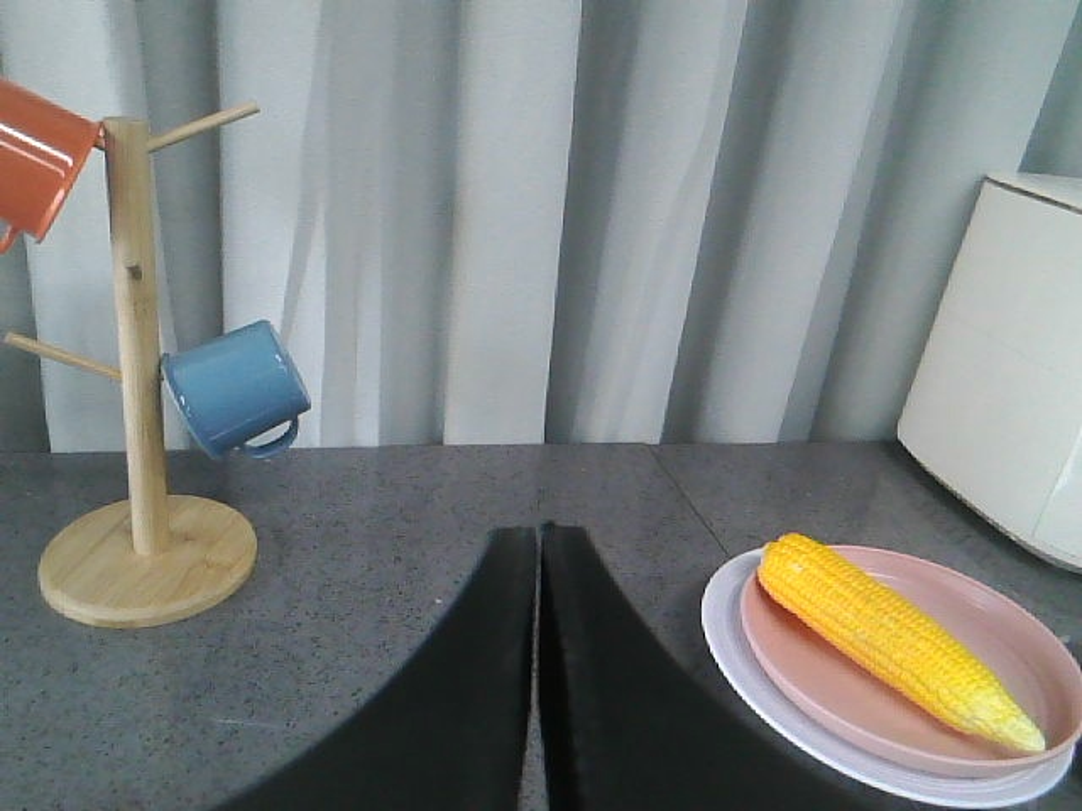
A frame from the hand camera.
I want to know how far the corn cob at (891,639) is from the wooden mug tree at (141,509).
The distance is about 472 millimetres.
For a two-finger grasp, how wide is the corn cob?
My estimate is 48 millimetres.
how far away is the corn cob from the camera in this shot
Maybe 501 millimetres.
